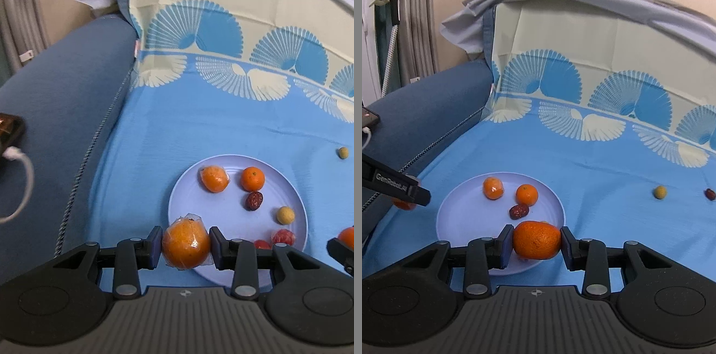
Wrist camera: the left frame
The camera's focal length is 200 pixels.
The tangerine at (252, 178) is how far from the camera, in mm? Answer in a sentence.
The range from the camera to the tangerine at (252, 178) is 278 millimeters.
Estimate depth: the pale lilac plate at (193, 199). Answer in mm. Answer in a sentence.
Measured from the camera, the pale lilac plate at (193, 199) is 281 millimeters away.
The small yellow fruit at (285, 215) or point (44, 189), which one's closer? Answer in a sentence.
Of point (44, 189) and the small yellow fruit at (285, 215), the one in front from the camera's view is point (44, 189).
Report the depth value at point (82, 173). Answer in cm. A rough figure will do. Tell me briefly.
The camera is separated from point (82, 173) by 26 centimeters.
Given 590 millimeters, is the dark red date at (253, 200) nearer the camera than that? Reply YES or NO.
YES.
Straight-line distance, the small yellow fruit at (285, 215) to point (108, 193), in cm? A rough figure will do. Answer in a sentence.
Between the small yellow fruit at (285, 215) and point (108, 193), the distance is 25 centimeters.
